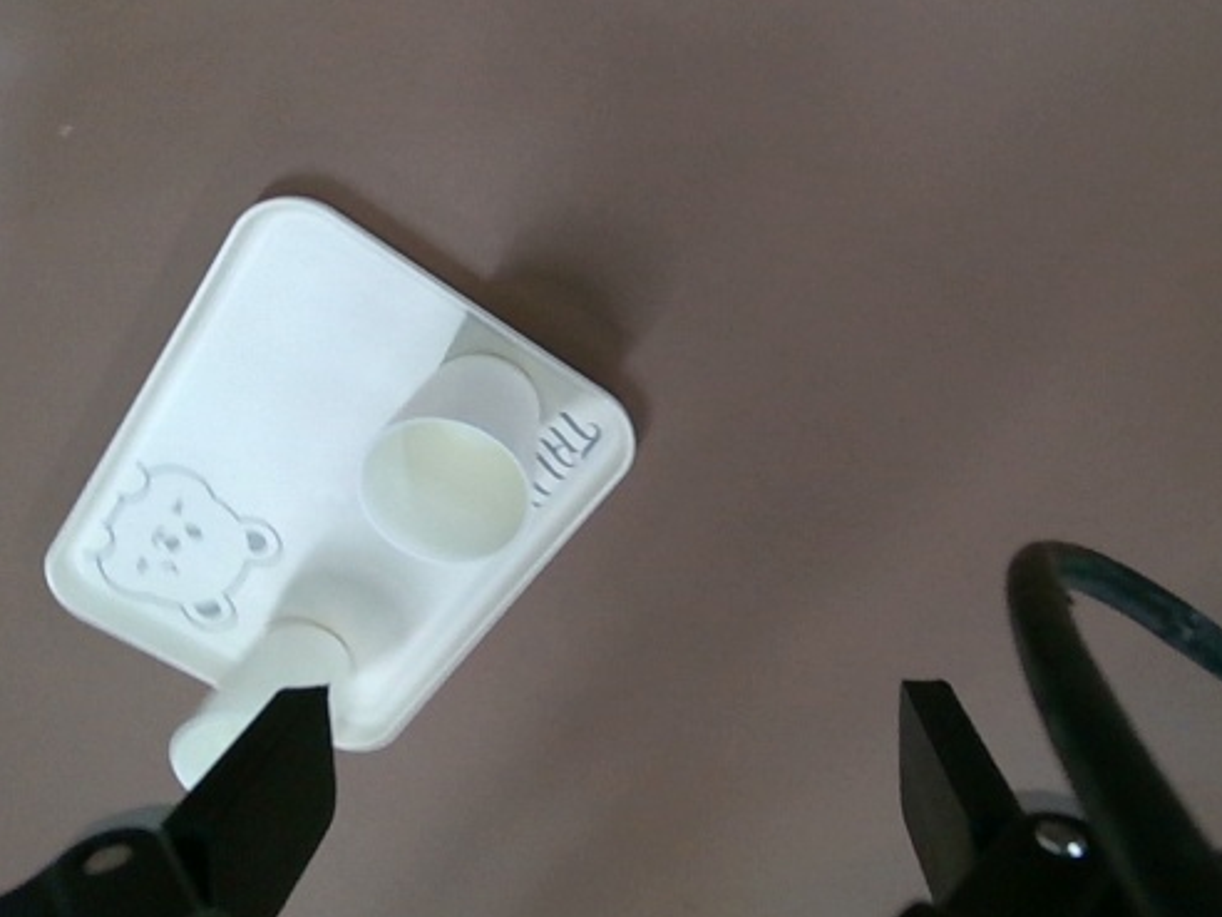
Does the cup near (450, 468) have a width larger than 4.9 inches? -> no
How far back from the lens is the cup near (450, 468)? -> 42.8 centimetres
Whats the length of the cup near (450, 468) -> 9.6 centimetres
